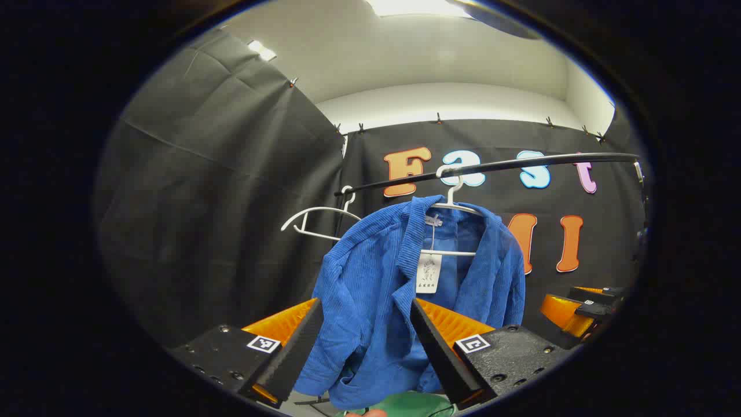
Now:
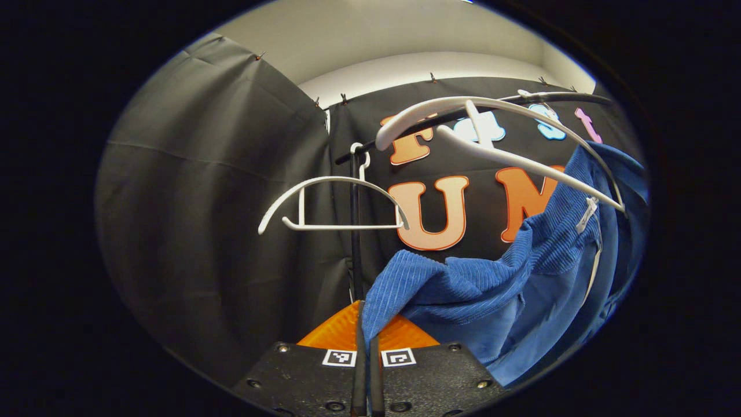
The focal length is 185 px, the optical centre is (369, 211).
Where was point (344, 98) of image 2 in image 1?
[361, 128]
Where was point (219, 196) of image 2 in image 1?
[253, 201]
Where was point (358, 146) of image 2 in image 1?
[348, 188]
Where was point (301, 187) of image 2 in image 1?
[306, 213]
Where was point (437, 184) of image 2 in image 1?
hidden
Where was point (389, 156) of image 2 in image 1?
[383, 189]
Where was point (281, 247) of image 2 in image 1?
[289, 242]
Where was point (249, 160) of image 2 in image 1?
[277, 177]
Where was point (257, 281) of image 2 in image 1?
[266, 262]
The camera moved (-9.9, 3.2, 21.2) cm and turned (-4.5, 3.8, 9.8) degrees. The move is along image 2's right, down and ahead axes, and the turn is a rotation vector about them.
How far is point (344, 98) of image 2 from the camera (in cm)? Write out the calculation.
In image 1: (361, 128)
Lens distortion: too large to triangulate
Depth ≈ 87.9 cm
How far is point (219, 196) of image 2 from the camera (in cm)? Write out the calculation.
In image 1: (253, 201)
Lens distortion: too large to triangulate
Depth ≈ 35.2 cm
